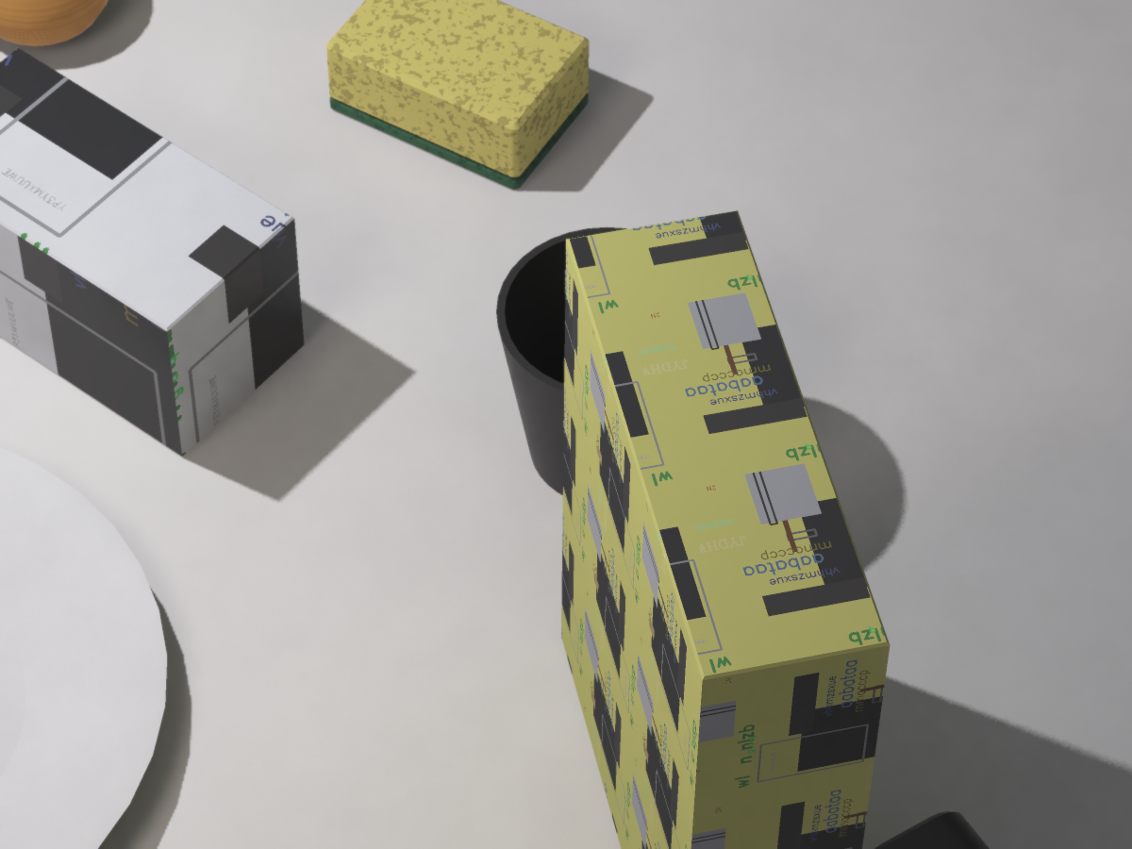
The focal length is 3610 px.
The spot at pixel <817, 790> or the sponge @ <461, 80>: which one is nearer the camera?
the spot at pixel <817, 790>
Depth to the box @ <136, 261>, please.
roughly 4 feet
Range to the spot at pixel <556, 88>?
roughly 5 feet
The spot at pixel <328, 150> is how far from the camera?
roughly 5 feet
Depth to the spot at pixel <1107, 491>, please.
roughly 4 feet
